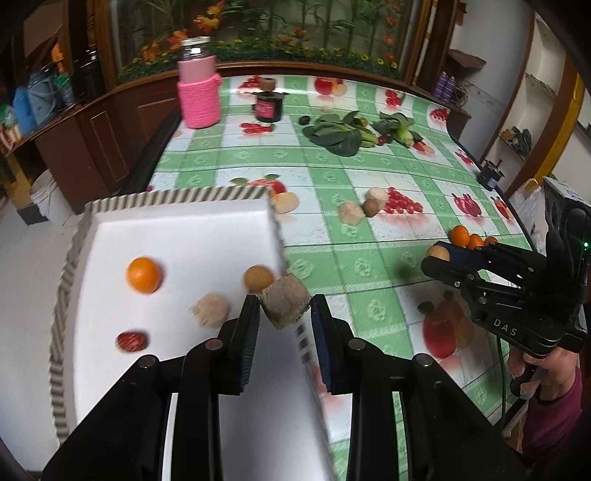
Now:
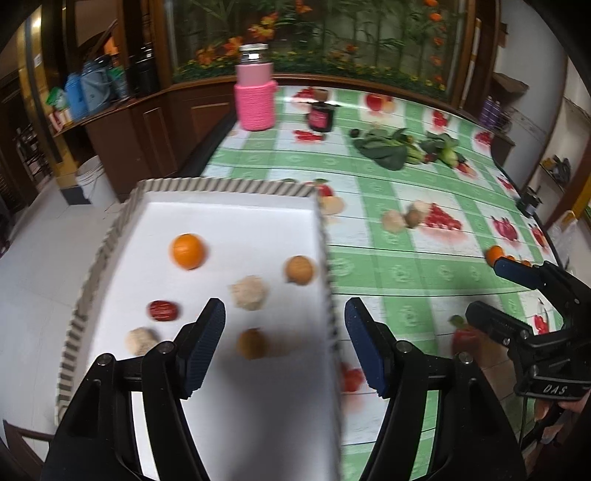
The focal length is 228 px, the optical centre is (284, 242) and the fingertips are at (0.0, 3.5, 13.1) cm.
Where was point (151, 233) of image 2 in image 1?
[107, 258]
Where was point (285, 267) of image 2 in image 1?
[244, 280]
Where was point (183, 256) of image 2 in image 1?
[141, 281]
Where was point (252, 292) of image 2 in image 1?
[214, 312]
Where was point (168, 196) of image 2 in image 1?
[117, 215]
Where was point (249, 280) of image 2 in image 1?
[210, 299]
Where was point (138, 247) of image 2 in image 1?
[96, 276]
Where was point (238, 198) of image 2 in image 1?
[188, 208]
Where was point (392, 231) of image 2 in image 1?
[350, 223]
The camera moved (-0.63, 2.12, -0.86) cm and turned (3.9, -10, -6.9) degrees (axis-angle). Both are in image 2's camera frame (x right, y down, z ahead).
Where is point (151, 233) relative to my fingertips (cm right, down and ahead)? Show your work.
Match in image 1: (107, 258)
Lens distortion: large, but it mostly cancels out here
Corrected for the turn = (107, 258) rotated by (-3.9, 10, 6.9) degrees = (162, 254)
Shift in y = 254 − 233 = 21 px
Pixels from centre = 254 − 242 = 12 px
Depth = (focal length × move down − pixels from centre × move ahead) ÷ shift = (228 × 2.12 − 12 × (-0.86)) ÷ 21 = (483.36 − (-10.32)) ÷ 21 = 493.68 ÷ 21 = 23.5 cm
Right of the camera ≈ -15.5 cm
Down from the camera ≈ -1.0 cm
From the fingertips = (right, down, depth) − fingertips = (-15.5, -1.0, 23.5) − (0.0, 3.5, 13.1) = (-15.5, -4.5, 10.4) cm
If I closed now, would that point be between the fingertips? no
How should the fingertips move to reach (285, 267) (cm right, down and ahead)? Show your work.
Match in image 1: (244, 280)
Lens distortion: small
Corrected for the turn = (244, 280) rotated by (-3.9, 10, 6.9) degrees = (279, 293)
Shift in y = 293 − 267 = 26 px
Pixels from centre = 293 − 242 = 51 px
Depth = (focal length × move down − pixels from centre × move ahead) ÷ shift = (228 × 2.12 − 51 × (-0.86)) ÷ 26 = (483.36 − (-43.86)) ÷ 26 = 527.22 ÷ 26 = 20.3 cm
Right of the camera = (x − centre x) × depth ÷ focal length = (285 − 284) × 20.3 ÷ 228 = 0.1 cm
Down from the camera = (y − centre y) × depth ÷ focal length = (267 − 242) × 20.3 ÷ 228 = 2.2 cm
From the fingertips = (right, down, depth) − fingertips = (0.1, 2.2, 20.3) − (0.0, 3.5, 13.1) = (0.1, -1.3, 7.2) cm
If I closed now, would that point be between the fingertips? no
